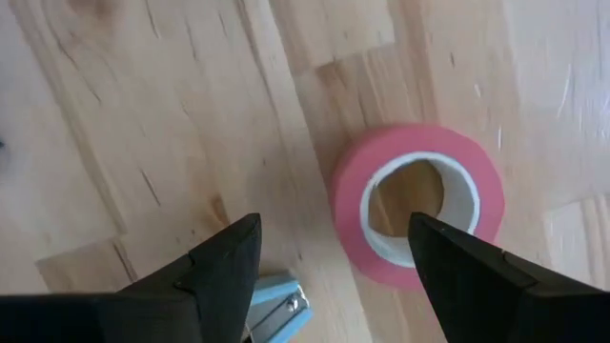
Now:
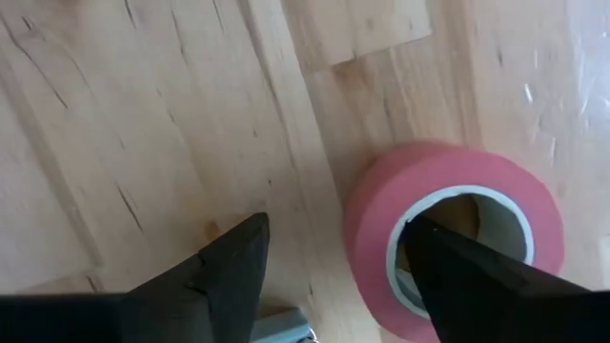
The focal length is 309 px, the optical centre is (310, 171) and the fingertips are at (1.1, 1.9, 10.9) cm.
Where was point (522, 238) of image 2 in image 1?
[470, 194]
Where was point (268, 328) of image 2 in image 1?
[264, 284]
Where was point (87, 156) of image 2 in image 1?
[115, 142]
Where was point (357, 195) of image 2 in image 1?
[337, 170]
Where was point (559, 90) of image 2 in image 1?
[502, 86]
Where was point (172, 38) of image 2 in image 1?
[186, 46]
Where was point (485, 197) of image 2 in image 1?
[437, 161]
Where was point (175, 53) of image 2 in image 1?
[189, 59]
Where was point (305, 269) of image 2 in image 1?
[295, 237]
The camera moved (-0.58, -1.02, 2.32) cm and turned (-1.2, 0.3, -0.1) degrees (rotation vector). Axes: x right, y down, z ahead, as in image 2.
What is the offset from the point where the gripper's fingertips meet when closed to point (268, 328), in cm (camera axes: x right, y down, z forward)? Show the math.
In image 1: (264, 284)
Lens distortion: small
With the camera's turn undone = (264, 284) rotated by (1.2, -0.3, 0.1) degrees = (263, 277)
Shift in y = 277 - 328 = -51 px
Pixels from centre = 277 - 171 = 106 px
Depth = (focal length * move down - pixels from centre * move ahead) / shift = (309 * (-1.02) - 106 * 2.32) / (-51) = (-315.18 - 245.92) / (-51) = -561.1 / (-51) = 11.0 cm
Right of the camera = (x - centre x) * depth / focal length = (268 - 310) * 11.0 / 309 = -1.5 cm
Down from the camera = (y - centre y) * depth / focal length = (328 - 171) * 11.0 / 309 = 5.6 cm
Offset = (right, down, depth) - fingertips = (-1.5, 5.6, 11.0) - (1.1, 1.9, 10.9) = (-2.6, 3.7, 0.1) cm
Between the fingers? no
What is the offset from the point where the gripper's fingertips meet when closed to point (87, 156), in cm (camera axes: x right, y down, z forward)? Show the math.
In image 1: (115, 142)
Lens distortion: small
With the camera's turn undone = (115, 142) rotated by (1.2, -0.3, 0.1) degrees = (112, 135)
Shift in x = 112 - 87 = 25 px
Pixels from centre = 112 - 310 = -198 px
Depth = (focal length * move right - pixels from centre * move ahead) / shift = (309 * (-0.58) - (-198) * 2.32) / 25 = (-179.22 - (-459.36)) / 25 = 280.14 / 25 = 11.2 cm
Right of the camera = (x - centre x) * depth / focal length = (87 - 310) * 11.2 / 309 = -8.1 cm
Down from the camera = (y - centre y) * depth / focal length = (156 - 171) * 11.2 / 309 = -0.5 cm
Offset = (right, down, depth) - fingertips = (-8.1, -0.5, 11.2) - (1.1, 1.9, 10.9) = (-9.2, -2.4, 0.3) cm
Between the fingers? no
